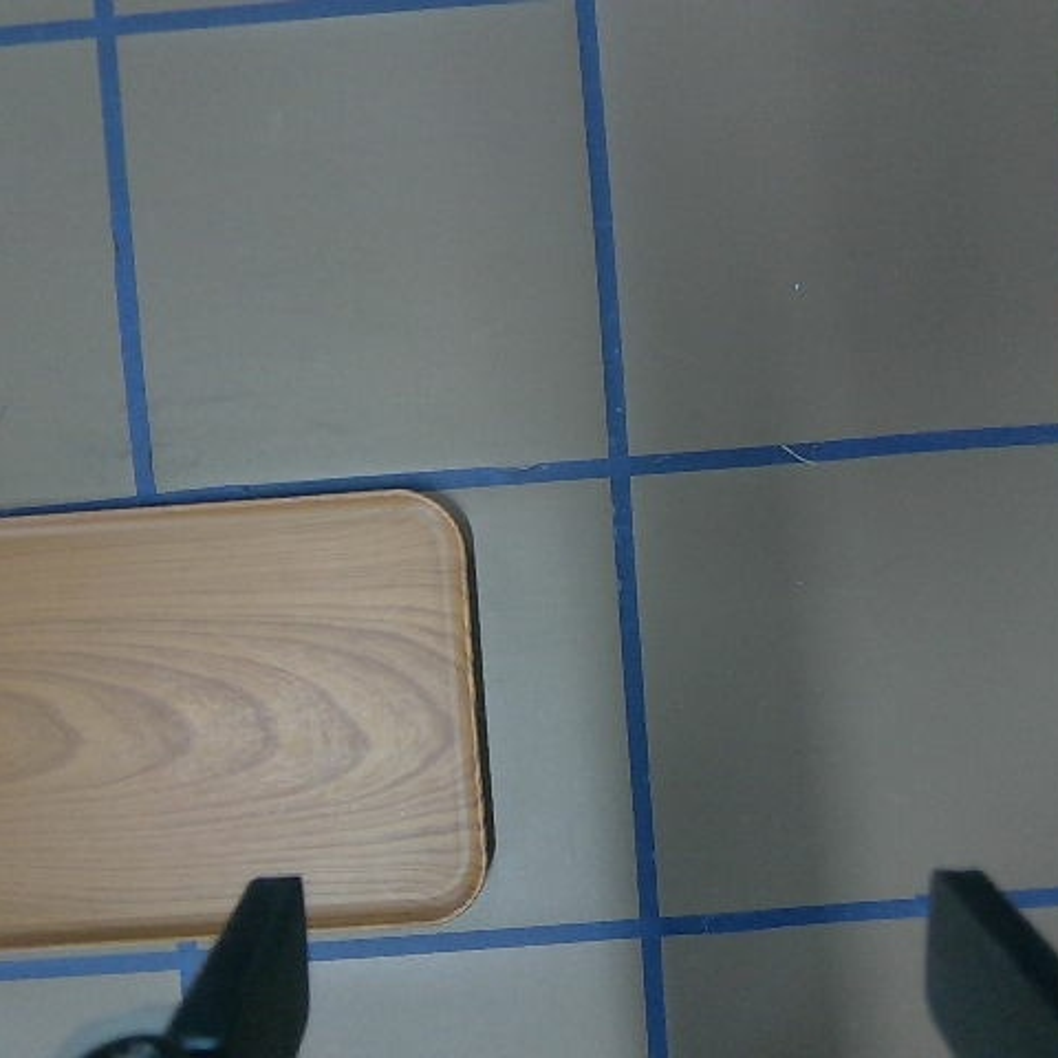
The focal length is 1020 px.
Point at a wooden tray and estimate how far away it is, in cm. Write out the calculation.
Pixel: (139, 710)
Endpoints: (161, 510), (189, 934)
Size in the image = sqrt((189 - 161)**2 + (934 - 510)**2) = 425 px
Real size ~ 22.3 cm
Depth = focal length * real size / size in the image = 1020 * 22.3 / 425 = 53.5 cm
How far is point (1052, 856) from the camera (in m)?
0.531
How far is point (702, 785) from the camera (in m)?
0.531
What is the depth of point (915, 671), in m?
0.527
